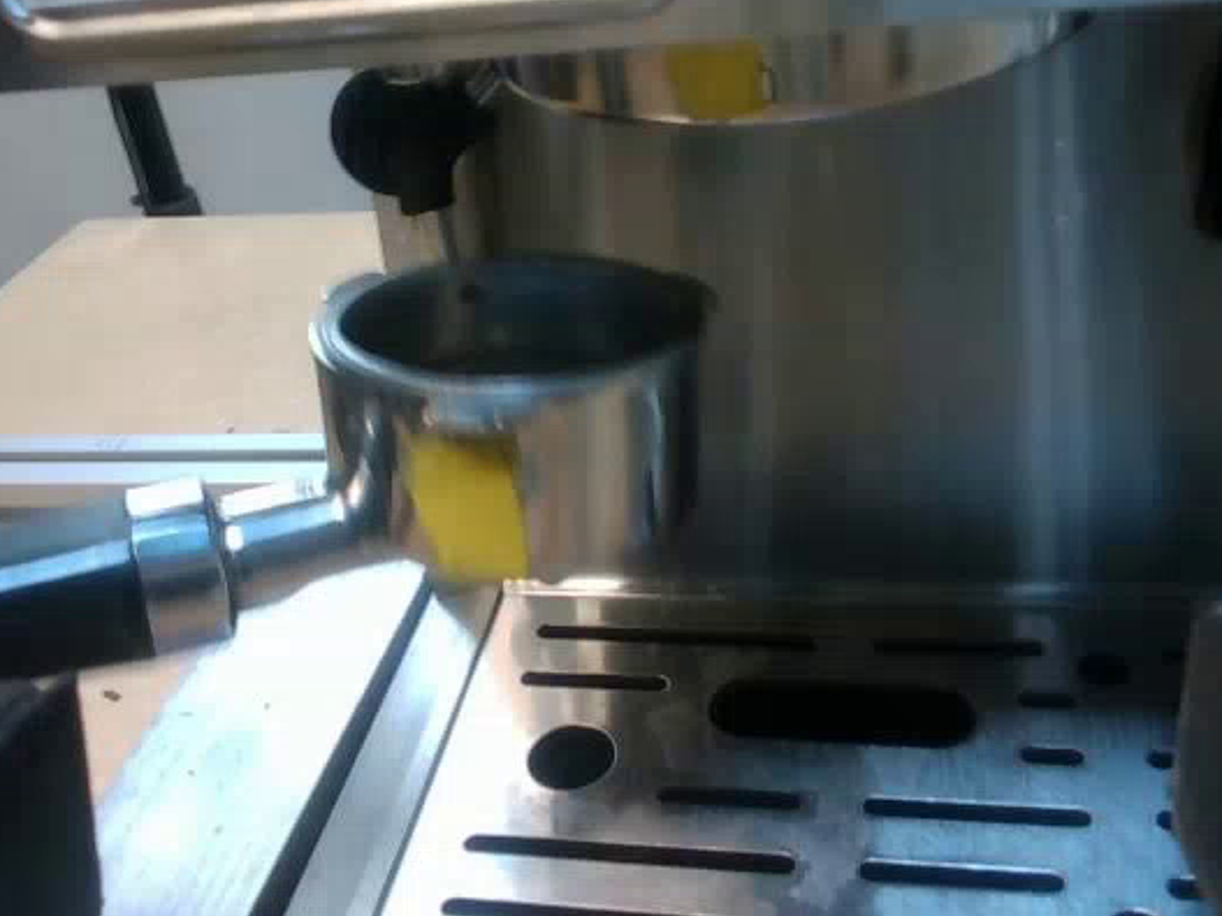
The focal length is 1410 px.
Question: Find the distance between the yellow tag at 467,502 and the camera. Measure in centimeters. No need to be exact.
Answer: It's about 21 cm away.

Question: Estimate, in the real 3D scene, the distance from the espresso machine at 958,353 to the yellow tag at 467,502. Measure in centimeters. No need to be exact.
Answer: It's about 14 cm.

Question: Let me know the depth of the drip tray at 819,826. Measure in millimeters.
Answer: The drip tray at 819,826 sits about 277 mm away.

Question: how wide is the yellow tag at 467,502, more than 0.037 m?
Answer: no

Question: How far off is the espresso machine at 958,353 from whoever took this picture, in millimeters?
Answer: Maybe 299 mm.

